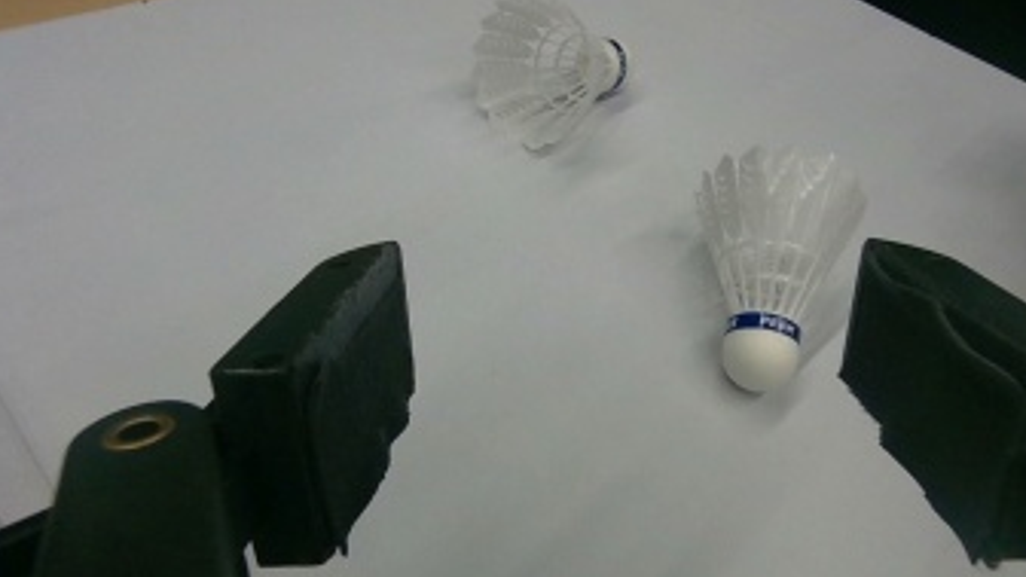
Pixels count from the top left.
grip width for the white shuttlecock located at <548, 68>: 6 cm
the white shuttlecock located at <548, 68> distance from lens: 31 cm
